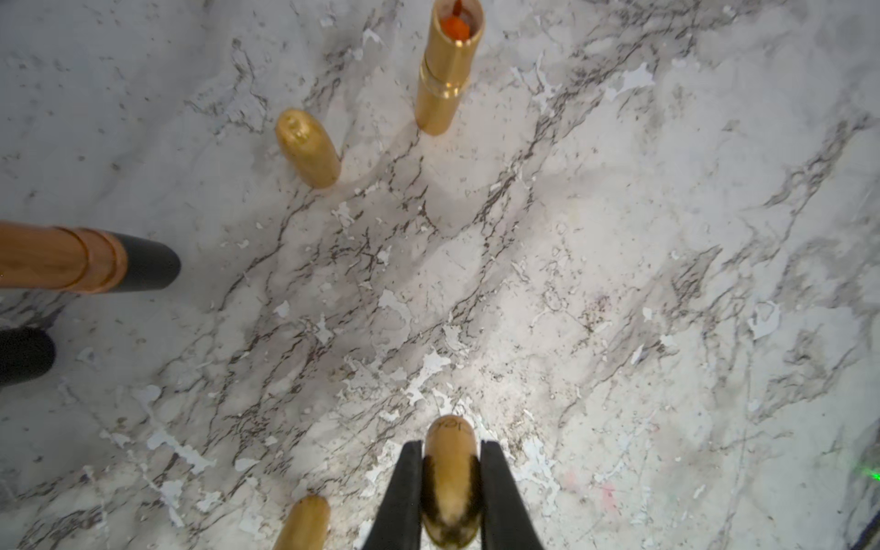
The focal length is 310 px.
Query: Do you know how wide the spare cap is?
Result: 0.017 m
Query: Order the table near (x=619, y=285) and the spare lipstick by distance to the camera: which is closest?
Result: the spare lipstick
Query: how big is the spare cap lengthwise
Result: 0.036 m
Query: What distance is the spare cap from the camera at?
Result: 0.110 m
